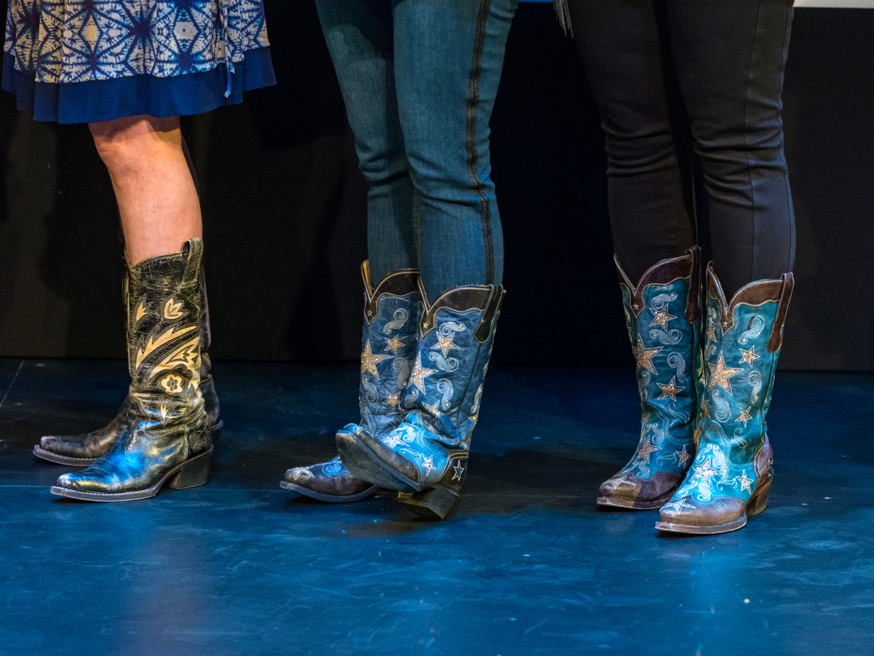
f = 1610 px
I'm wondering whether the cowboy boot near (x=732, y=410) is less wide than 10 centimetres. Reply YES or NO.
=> YES
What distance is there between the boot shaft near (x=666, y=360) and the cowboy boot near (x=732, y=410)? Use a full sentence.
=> A string stretched from the boot shaft near (x=666, y=360) to the cowboy boot near (x=732, y=410) would measure 13.3 centimetres.
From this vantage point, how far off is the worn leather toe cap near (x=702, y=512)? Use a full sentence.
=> The depth of the worn leather toe cap near (x=702, y=512) is 211.1 centimetres.
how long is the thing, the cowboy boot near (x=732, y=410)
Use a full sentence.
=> Taking its longest dimension, the cowboy boot near (x=732, y=410) measures about 34.1 centimetres.
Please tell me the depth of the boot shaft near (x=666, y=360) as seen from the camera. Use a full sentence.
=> Relative to the camera, the boot shaft near (x=666, y=360) sits at a depth of 224.1 centimetres.
